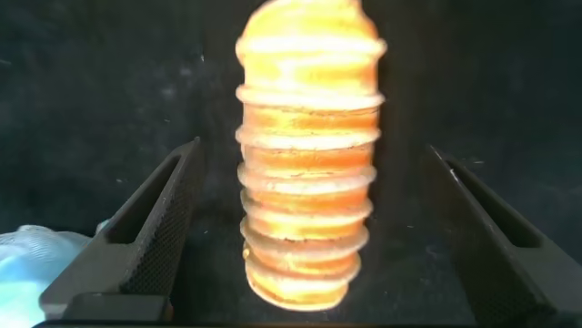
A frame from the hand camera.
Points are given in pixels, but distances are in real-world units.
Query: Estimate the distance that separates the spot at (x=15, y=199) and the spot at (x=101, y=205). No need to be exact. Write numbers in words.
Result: five centimetres
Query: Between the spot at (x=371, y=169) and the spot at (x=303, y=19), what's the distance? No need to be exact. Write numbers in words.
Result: seven centimetres
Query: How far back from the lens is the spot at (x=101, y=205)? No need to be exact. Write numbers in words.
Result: sixteen centimetres
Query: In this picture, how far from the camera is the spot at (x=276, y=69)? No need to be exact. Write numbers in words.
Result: eleven centimetres
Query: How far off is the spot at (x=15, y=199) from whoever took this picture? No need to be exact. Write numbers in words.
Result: sixteen centimetres
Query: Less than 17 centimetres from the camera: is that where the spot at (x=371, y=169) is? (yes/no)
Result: yes
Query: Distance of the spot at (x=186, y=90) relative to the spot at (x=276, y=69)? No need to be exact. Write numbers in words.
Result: six centimetres
